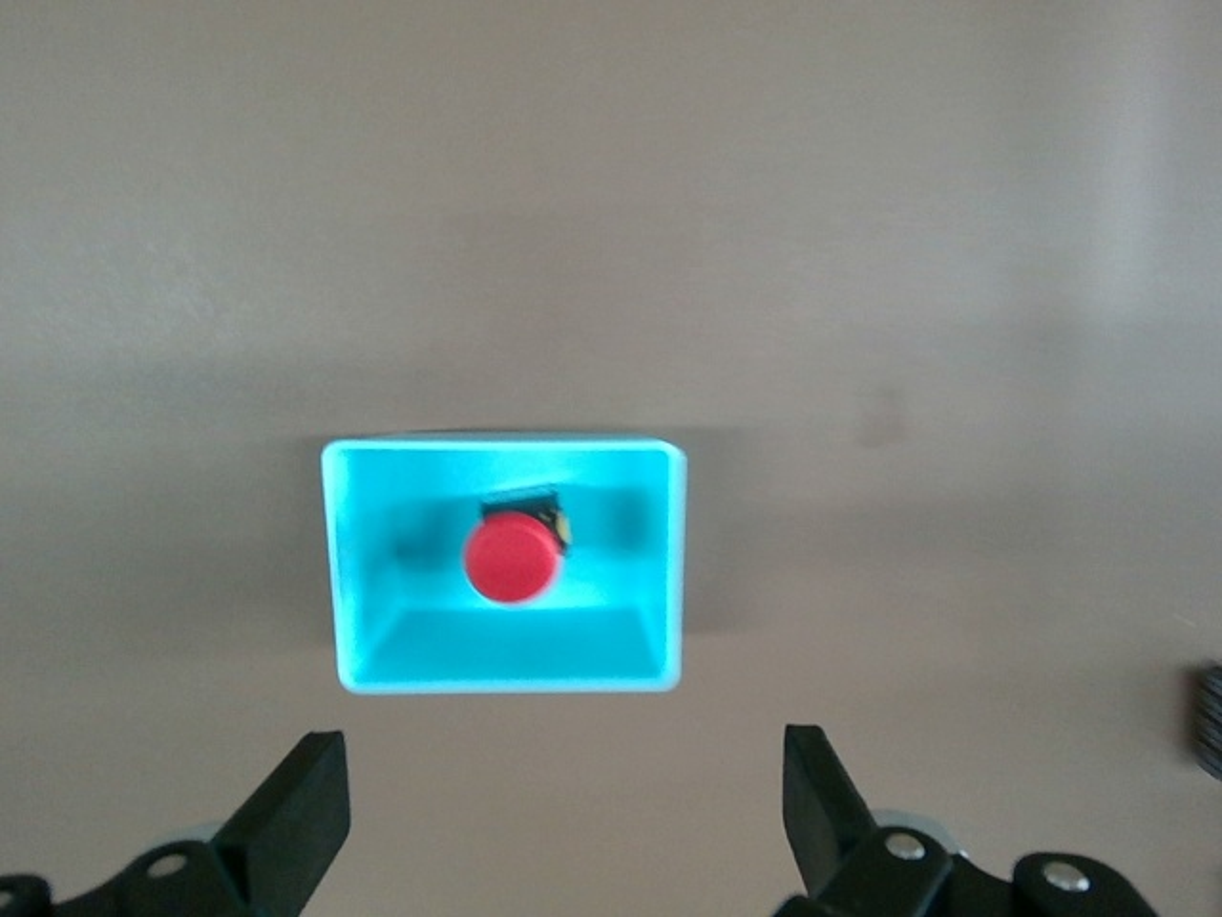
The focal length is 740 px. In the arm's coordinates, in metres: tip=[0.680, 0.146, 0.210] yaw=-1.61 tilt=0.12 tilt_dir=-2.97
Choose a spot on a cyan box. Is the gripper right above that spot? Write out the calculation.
Cyan box: pixel (417, 631)
Going straight down, the gripper lands at: (586, 505)
Gap right in the image ≈ -0.083 m
Gap up in the image ≈ -0.054 m
Image right, in the arm's axes = (cos(yaw), sin(yaw)) = (cos(-1.61), sin(-1.61)) = (-0.039, -0.999)
Image up, in the arm's axes = (-sin(yaw), cos(yaw)) = (0.999, -0.039)
Move = gap right × image right + gap up × image up = -0.083 × (-0.039, -0.999) + (-0.054) × (0.999, -0.039) = (-0.051, 0.085) m
Target = tip + move = (0.680, 0.146) + (-0.051, 0.085) = (0.629, 0.231) m
Distance to move = √((-0.051)² + 0.085²) = 0.099 m
Lined up (within 0.02 m)? 0.099 ≥ 0.02, so no
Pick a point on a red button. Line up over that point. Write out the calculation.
Red button: pixel (510, 558)
Going straight down, the gripper lands at: (586, 505)
Gap right in the image ≈ -0.029 m
Gap up in the image ≈ 0.000 m
Image right, in the arm's axes = (cos(yaw), sin(yaw)) = (cos(-1.61), sin(-1.61)) = (-0.039, -0.999)
Image up, in the arm's axes = (-sin(yaw), cos(yaw)) = (0.999, -0.039)
Move = gap right × image right + gap up × image up = -0.029 × (-0.039, -0.999) + 0.000 × (0.999, -0.039) = (0.001, 0.029) m
Target = tip + move = (0.680, 0.146) + (0.001, 0.029) = (0.681, 0.175) m
Distance to move = √(0.001² + 0.029²) = 0.029 m
Lined up already (within 0.02 m)? 0.029 ≥ 0.02, so no
